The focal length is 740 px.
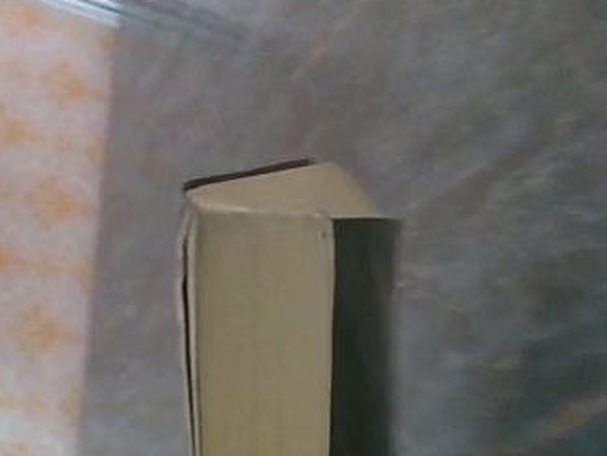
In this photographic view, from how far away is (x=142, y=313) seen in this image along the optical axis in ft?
1.931

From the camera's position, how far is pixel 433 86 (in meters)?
0.341

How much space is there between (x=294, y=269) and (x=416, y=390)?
0.852 feet

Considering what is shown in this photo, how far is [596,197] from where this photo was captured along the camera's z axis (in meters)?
0.258

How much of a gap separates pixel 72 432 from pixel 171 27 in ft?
1.356

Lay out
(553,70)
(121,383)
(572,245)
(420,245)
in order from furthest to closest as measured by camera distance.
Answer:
1. (121,383)
2. (420,245)
3. (553,70)
4. (572,245)

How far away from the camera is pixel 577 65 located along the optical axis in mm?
276

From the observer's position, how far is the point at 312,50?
438mm

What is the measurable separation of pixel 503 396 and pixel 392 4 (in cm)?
20.6

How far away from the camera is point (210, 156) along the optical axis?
0.531 meters

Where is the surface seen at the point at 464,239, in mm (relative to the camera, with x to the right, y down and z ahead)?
(65, 5, 306)

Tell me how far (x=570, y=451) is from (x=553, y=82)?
13.4cm

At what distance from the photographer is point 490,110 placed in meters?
0.308

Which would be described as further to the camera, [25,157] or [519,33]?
[25,157]

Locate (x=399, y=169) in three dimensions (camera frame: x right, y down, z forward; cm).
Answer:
(4.4, -2.7, 35.0)

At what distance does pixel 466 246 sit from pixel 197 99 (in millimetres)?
322

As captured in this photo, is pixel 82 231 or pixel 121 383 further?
pixel 82 231

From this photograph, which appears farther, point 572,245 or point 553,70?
point 553,70

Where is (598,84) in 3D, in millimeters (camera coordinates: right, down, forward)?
(103, -50, 267)

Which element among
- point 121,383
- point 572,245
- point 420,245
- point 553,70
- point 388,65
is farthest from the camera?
point 121,383

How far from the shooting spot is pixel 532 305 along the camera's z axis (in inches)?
10.66

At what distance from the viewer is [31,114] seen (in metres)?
0.802

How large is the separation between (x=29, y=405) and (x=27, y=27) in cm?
41.9
